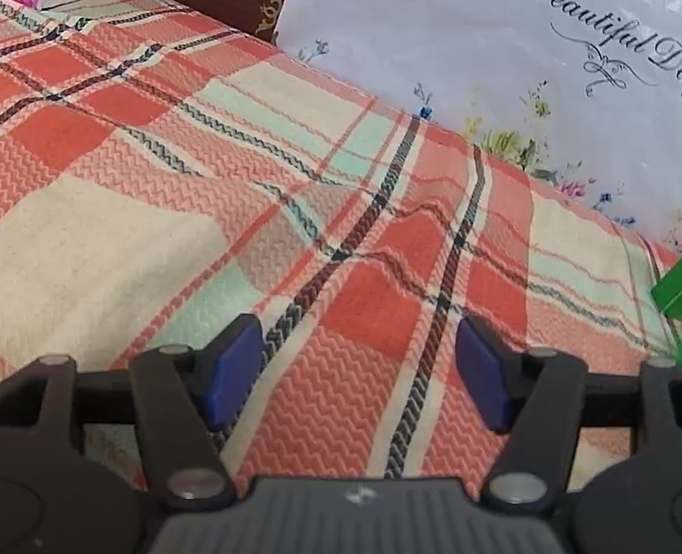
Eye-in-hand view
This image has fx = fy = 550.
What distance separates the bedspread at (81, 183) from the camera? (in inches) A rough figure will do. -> The distance between the lens and the bedspread at (81, 183) is 7 in.
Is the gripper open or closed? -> The gripper is open, with a wide gap between its fingers.
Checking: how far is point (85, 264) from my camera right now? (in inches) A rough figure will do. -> Point (85, 264) appears at a camera distance of 6 in.
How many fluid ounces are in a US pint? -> 16 fluid ounces
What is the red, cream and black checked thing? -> It is a plaid woven cloth, like a blanket or bedspread.
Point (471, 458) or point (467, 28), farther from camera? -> Ranking point (471, 458) and point (467, 28) by depth, the farther comes out as point (467, 28).
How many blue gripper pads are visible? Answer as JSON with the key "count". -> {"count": 2}
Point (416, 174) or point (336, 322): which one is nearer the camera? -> Checking point (416, 174) against point (336, 322), the one with less depth is point (336, 322).
